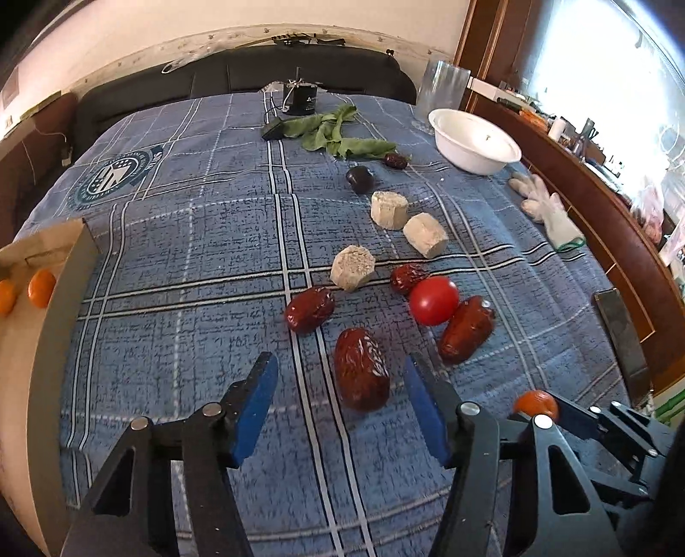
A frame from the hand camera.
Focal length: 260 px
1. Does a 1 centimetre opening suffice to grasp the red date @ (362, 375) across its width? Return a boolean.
false
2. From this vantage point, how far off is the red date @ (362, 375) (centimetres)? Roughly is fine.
12 centimetres
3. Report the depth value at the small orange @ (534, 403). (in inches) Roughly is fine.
5 inches
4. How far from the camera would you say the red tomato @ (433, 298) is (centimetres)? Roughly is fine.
15 centimetres
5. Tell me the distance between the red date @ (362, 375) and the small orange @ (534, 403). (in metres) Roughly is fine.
0.11 metres
